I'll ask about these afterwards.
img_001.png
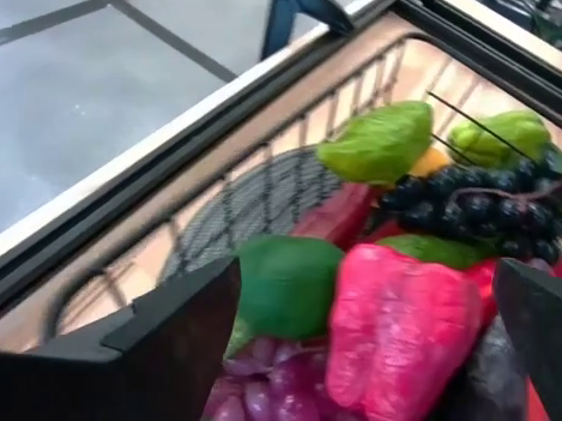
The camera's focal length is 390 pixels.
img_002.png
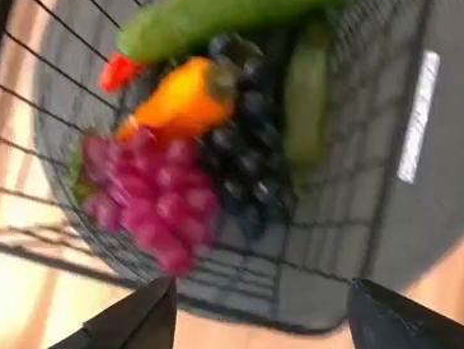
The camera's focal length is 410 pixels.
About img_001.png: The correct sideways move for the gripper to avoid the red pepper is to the left.
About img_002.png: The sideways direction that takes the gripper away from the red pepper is right.
